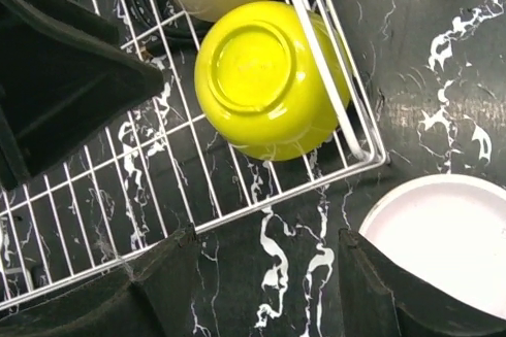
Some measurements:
**Looking at this photo, what's the depth of the yellow-green bowl at pixel (262, 98) (millimetres)? Roughly is fine.**
282

**Please check if the fingers are aligned to the yellow-green bowl at pixel (262, 98) within 40 millimeters.**
no

**What's the straight-line gap from fingertip to the dish rack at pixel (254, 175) (millimetres)? Roughly is fine.**
238

**Which side of the fingers is the white bowl at pixel (448, 225) on, and how far over (millimetres)? Roughly is fine. Positive means right.**
+113

**With 200 millimeters more along my pointing direction, would I still be short of the white bowl at pixel (448, 225)?**
no

